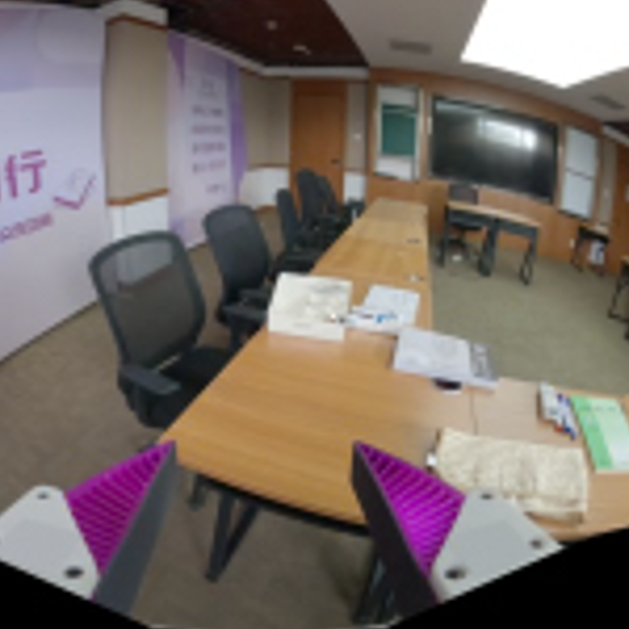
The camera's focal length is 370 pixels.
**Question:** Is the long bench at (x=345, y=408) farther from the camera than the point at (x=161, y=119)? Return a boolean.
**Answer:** false

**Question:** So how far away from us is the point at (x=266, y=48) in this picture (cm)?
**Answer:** 386.9

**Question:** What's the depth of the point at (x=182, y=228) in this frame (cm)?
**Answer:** 375.1

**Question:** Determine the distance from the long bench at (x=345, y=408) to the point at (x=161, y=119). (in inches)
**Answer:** 119.5

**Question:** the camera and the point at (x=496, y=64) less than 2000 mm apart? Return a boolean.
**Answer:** false

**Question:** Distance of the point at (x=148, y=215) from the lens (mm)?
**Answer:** 2929

